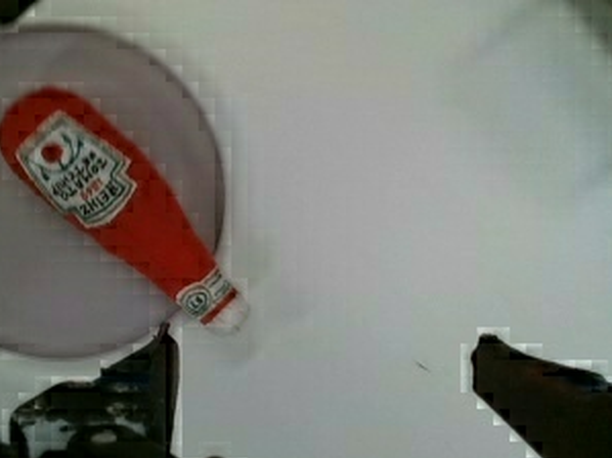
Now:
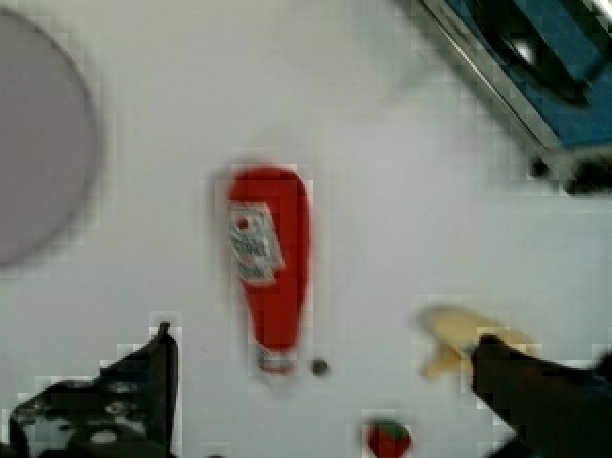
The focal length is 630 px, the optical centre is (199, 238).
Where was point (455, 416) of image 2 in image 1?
[351, 384]
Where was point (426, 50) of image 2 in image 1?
out of view
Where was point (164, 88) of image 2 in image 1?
out of view
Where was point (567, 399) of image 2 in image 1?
on the gripper
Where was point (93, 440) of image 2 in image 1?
on the gripper
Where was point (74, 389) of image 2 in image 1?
on the gripper
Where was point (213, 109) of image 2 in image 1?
out of view
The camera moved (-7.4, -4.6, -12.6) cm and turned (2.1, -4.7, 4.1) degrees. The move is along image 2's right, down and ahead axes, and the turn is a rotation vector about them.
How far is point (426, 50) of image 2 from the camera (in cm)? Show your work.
Same point in image 1: out of view, so can't triangulate
Estimated depth ≈ 56.5 cm
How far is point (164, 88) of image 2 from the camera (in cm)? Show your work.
Same point in image 1: out of view, so can't triangulate
Estimated depth ≈ 55.9 cm
